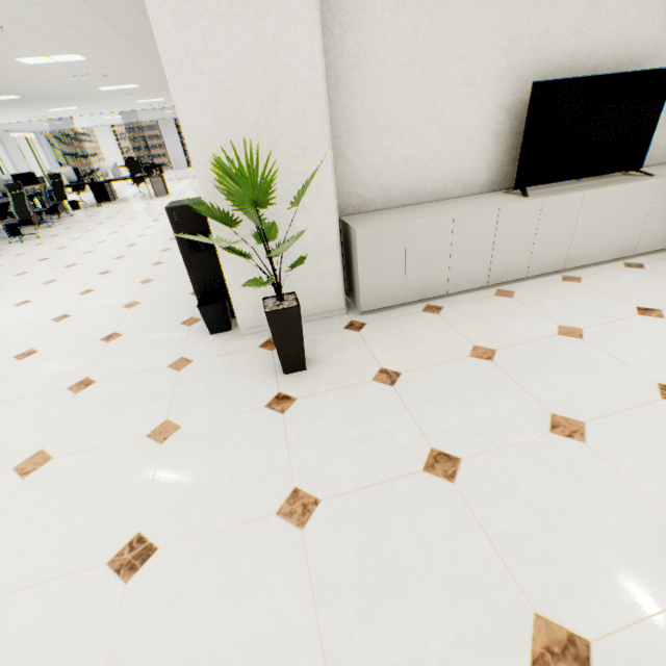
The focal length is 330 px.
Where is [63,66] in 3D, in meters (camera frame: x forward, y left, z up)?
(6.37, 5.14, 5.10)

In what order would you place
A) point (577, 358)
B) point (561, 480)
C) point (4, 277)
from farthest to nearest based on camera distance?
point (4, 277)
point (577, 358)
point (561, 480)

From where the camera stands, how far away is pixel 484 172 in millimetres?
3234

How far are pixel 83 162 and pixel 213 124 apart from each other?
3869 inches

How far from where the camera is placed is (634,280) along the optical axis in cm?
316

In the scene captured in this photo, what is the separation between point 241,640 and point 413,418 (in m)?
1.28

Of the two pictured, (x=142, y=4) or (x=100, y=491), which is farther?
(x=142, y=4)

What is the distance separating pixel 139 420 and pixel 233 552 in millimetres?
1195

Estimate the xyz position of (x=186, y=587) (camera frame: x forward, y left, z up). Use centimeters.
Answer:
(135, 59, -103)

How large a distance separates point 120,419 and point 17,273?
5191mm

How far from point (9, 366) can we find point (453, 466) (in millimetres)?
3734

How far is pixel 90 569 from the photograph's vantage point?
1.45m

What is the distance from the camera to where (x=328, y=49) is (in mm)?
2479

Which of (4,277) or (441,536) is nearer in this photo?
(441,536)

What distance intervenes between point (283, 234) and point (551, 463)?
2301 mm

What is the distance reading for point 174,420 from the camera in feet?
7.14

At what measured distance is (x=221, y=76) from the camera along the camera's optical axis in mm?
2098

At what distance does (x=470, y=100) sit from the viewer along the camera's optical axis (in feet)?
9.48

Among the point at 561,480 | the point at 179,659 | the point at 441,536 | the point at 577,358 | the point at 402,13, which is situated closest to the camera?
the point at 179,659

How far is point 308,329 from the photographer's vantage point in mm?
2998

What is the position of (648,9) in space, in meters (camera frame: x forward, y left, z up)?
(2.88, -2.73, 2.79)

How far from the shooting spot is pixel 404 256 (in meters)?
2.90

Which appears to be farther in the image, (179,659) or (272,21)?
(272,21)
